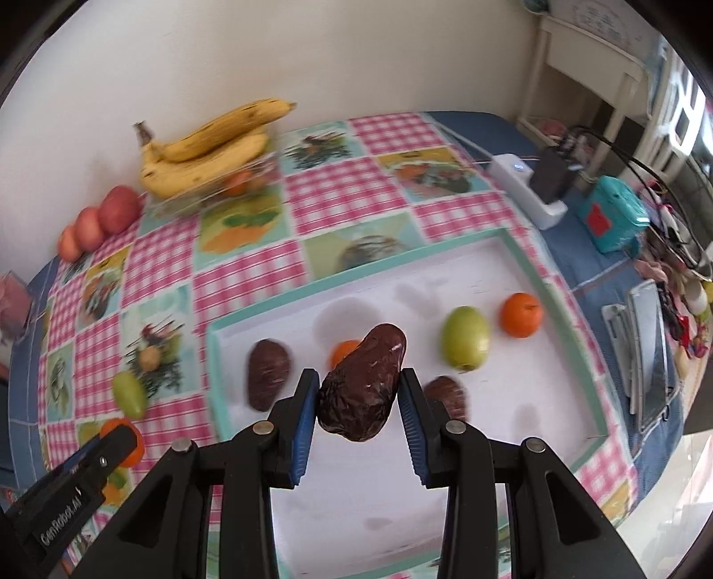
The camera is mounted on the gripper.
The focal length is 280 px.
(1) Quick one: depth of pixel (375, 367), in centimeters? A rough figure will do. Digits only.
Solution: 11
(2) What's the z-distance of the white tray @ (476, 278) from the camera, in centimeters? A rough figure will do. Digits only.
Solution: 24
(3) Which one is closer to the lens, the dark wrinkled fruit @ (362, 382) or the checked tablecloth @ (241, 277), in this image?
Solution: dark wrinkled fruit
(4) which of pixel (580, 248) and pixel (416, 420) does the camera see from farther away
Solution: pixel (580, 248)
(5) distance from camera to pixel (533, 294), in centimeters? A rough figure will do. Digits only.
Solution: 23
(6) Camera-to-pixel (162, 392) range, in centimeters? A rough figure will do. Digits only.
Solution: 20
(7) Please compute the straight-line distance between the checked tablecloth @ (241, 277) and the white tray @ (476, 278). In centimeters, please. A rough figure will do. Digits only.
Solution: 23
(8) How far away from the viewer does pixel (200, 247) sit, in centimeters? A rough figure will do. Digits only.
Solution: 28
